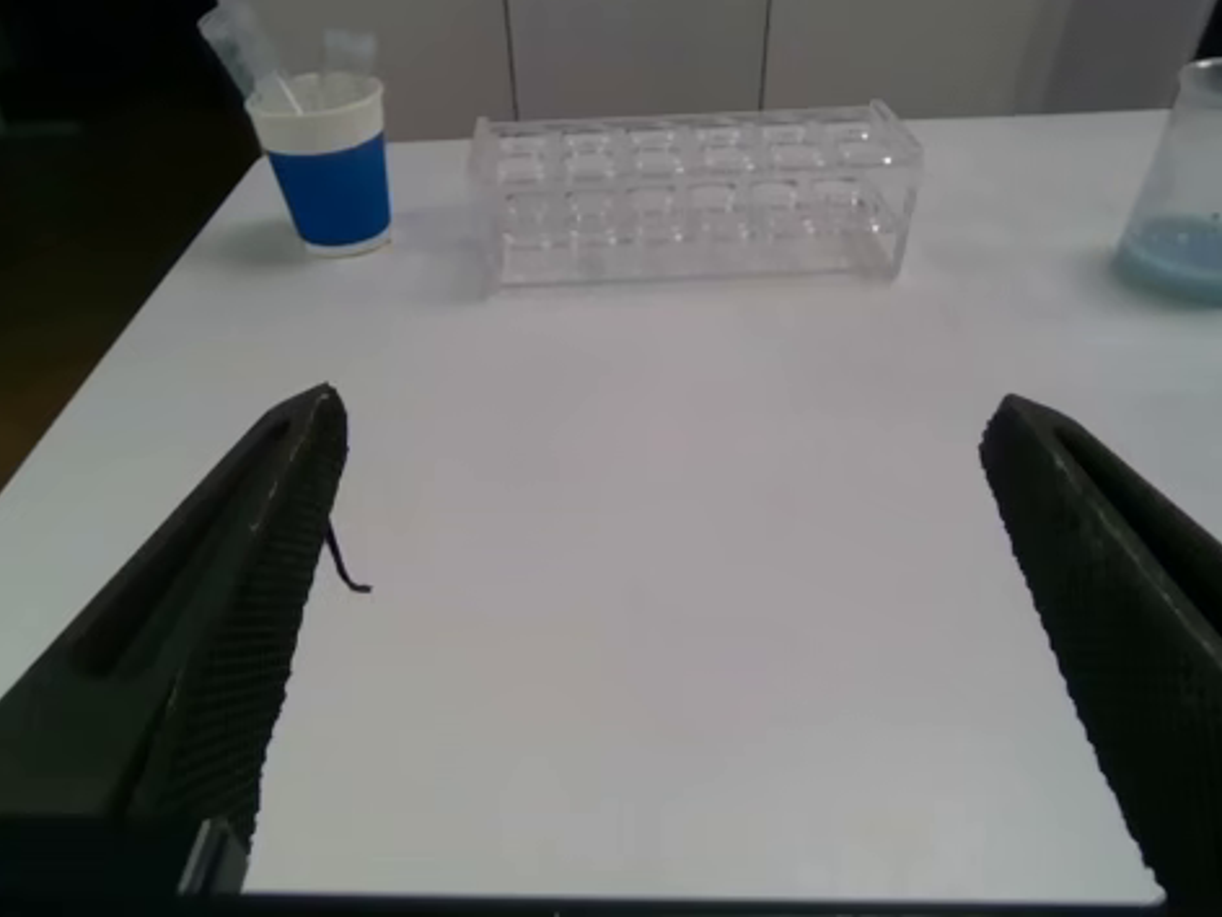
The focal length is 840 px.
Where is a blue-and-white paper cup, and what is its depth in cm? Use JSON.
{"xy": [322, 141], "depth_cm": 46.8}
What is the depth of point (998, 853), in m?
0.237
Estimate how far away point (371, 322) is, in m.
0.462
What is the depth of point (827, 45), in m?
1.220
